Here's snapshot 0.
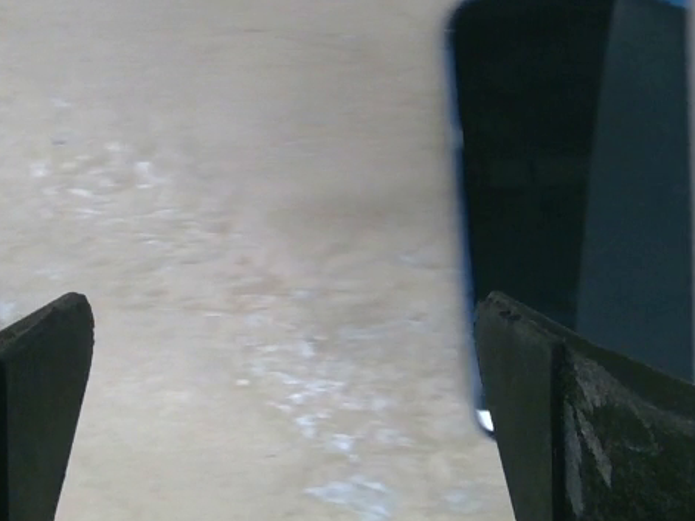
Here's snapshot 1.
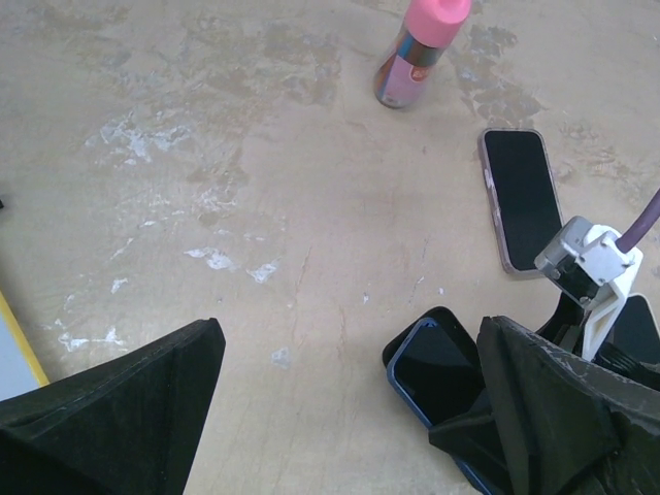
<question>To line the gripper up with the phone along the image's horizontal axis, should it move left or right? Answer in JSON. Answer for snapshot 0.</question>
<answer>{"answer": "right"}</answer>
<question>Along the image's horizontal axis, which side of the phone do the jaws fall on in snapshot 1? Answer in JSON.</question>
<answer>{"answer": "left"}</answer>
